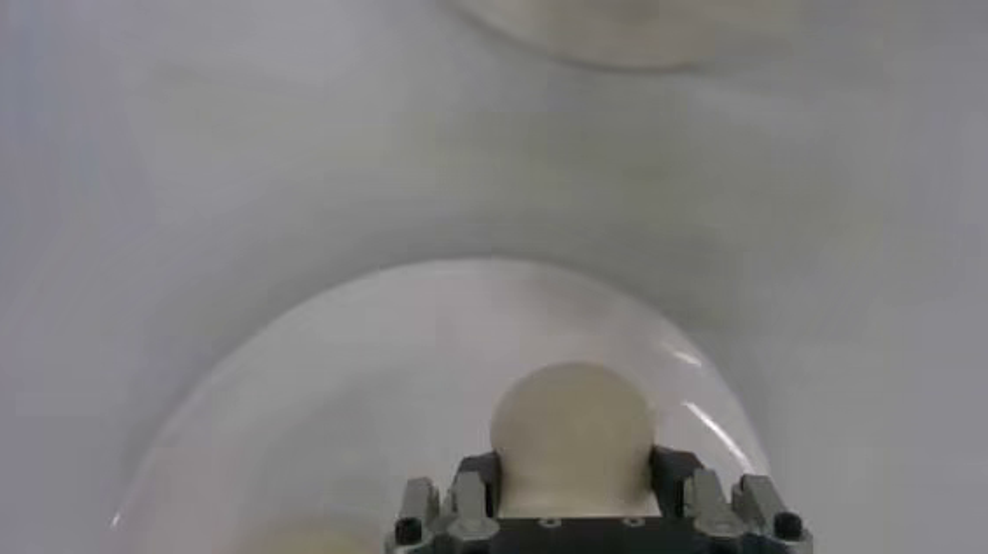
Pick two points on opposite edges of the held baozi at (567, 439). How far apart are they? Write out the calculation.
Actual size ≈ 6.5 cm
Edges: (492, 439), (654, 439)
Size in pixels = 654 - 492 = 162 px
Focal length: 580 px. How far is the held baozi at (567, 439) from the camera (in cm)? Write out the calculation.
Depth = focal length × actual size / size in pixels = 580 × 6.5 / 162 = 23.3 cm
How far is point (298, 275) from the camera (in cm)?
25.5
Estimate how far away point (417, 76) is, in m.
0.27
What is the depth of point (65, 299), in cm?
23.4
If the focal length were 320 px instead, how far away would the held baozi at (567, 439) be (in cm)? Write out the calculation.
Depth = focal length × actual size / size in pixels = 320 × 6.5 / 162 = 12.8 cm
